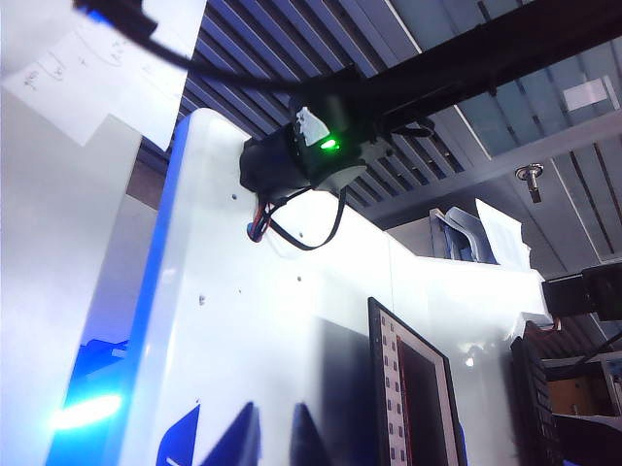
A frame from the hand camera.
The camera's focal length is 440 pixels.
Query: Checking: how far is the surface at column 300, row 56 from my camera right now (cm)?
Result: 95.6 centimeters
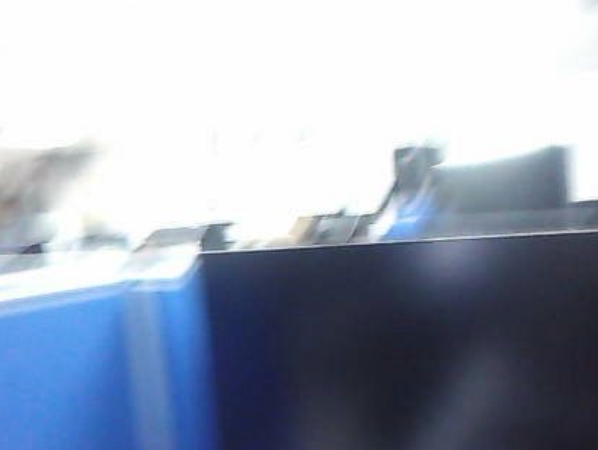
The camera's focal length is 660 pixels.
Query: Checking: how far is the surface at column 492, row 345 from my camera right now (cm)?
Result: 51.3 centimeters
